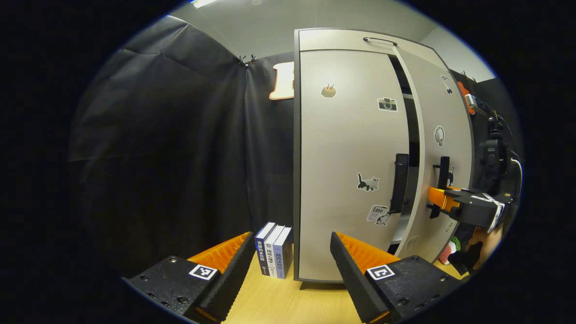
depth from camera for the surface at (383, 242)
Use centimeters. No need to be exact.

It's roughly 30 centimeters from the lens.

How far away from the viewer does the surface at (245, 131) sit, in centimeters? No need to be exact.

Around 86 centimeters.

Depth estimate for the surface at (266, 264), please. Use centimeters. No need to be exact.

Roughly 50 centimeters.

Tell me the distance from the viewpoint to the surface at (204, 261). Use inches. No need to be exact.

Somewhere near 3 inches.

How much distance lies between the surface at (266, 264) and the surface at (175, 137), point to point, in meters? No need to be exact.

roughly 0.66 meters

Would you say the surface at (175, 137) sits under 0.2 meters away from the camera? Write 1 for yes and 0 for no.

0

